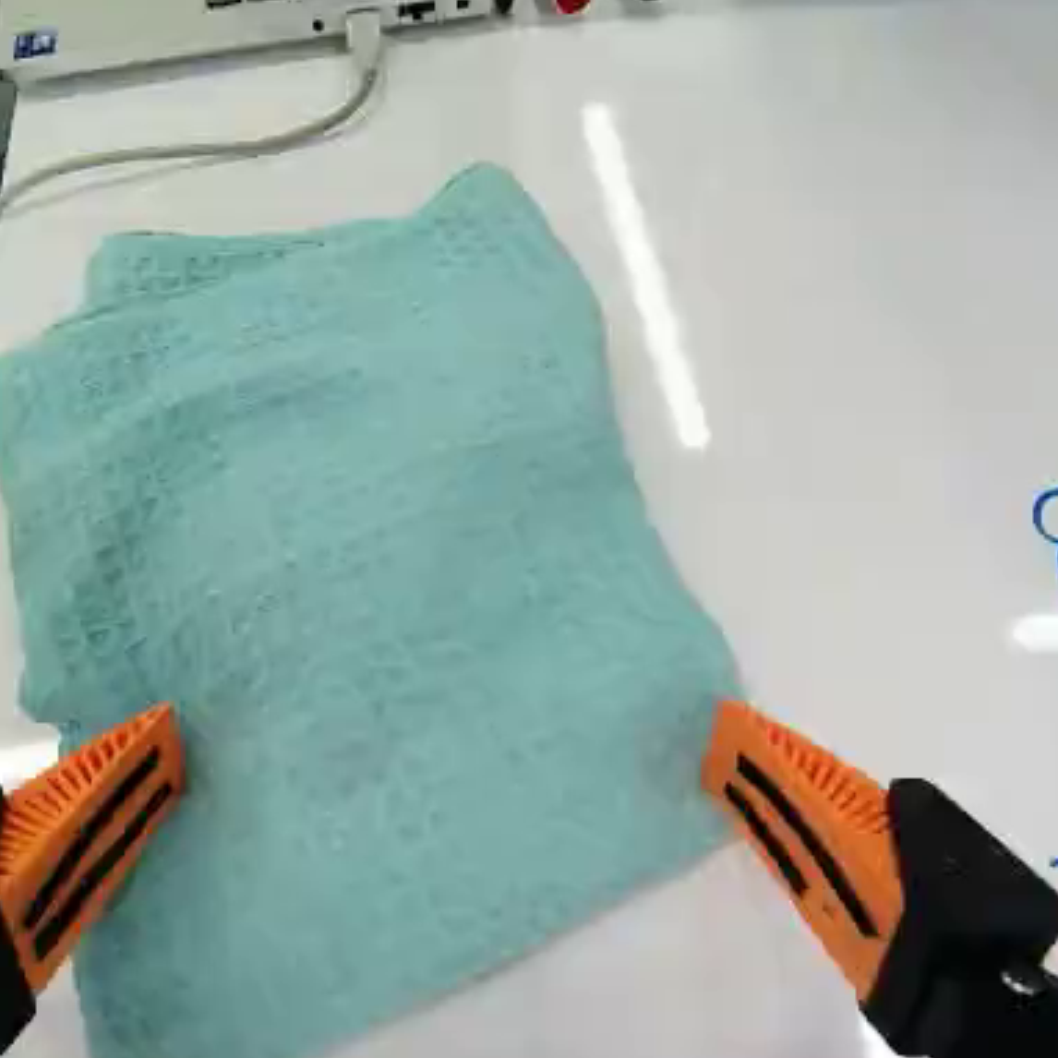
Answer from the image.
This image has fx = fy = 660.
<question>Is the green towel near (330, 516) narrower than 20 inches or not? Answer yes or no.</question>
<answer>Yes</answer>
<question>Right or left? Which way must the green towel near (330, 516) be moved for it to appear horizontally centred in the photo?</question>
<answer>Right</answer>
